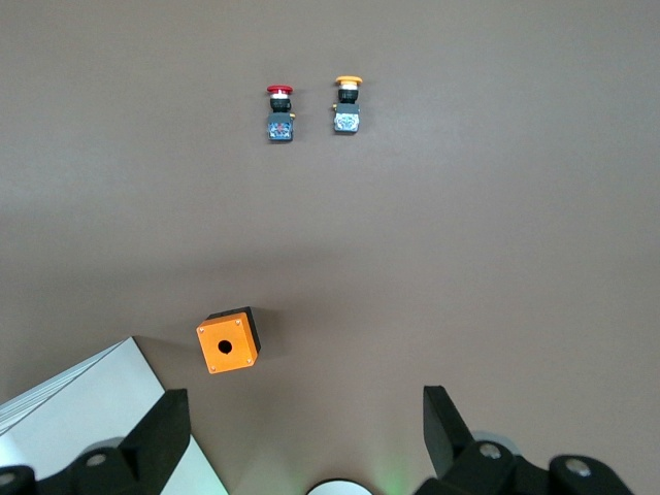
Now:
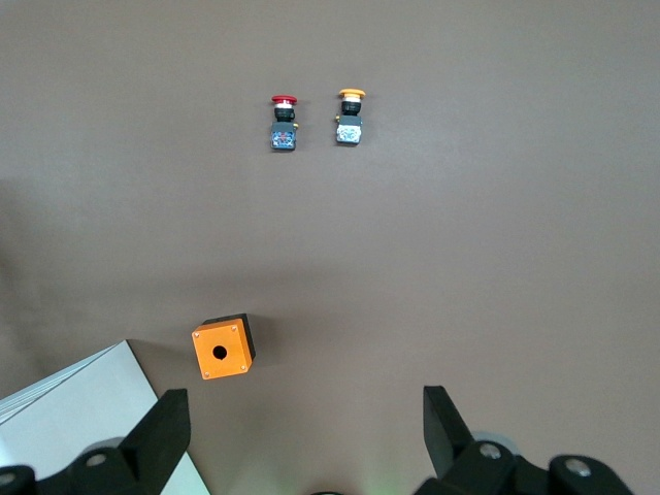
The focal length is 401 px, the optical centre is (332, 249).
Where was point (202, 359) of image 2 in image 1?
[208, 354]
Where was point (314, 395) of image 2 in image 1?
[320, 385]
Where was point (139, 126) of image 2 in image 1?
[134, 121]
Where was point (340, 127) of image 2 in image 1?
[338, 116]
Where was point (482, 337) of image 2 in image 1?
[486, 323]
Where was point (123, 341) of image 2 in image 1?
[129, 338]
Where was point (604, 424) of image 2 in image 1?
[611, 405]
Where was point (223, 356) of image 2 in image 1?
[228, 350]
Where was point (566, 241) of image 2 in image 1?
[570, 224]
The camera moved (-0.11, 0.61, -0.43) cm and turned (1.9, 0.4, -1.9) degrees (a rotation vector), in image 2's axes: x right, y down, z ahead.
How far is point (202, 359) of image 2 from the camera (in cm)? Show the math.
Same point in image 1: (208, 354)
Lens distortion: small
Without the rotation = (208, 354) rotated by (-1.9, -0.4, 1.9) degrees = (200, 364)
Parallax in y = 364 - 359 = 5 px, too small to triangulate
Depth ~ 60.6 cm
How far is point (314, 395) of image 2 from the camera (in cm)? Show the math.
Same point in image 1: (320, 385)
Lens distortion: small
Without the rotation = (320, 385) rotated by (-1.9, -0.4, 1.9) degrees = (312, 400)
Parallax in y = 400 - 395 = 5 px, too small to triangulate
Depth ~ 67.8 cm
